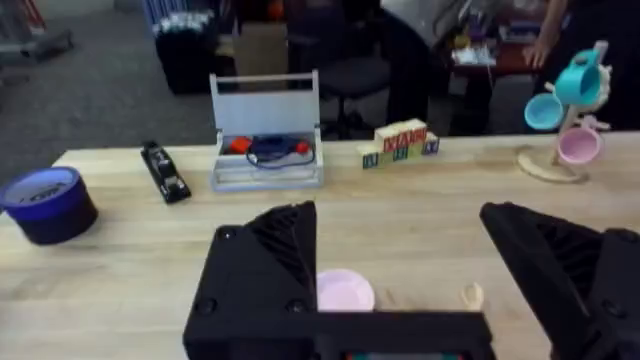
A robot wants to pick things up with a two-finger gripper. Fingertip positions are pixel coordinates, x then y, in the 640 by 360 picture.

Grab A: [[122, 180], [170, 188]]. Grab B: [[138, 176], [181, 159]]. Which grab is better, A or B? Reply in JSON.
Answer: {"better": "B", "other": "slips"}

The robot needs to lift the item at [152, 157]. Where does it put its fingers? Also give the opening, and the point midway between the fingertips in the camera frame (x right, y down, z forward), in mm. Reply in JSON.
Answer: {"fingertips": [[143, 173], [176, 162]], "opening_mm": 55, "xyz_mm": [-264, -27, 615]}

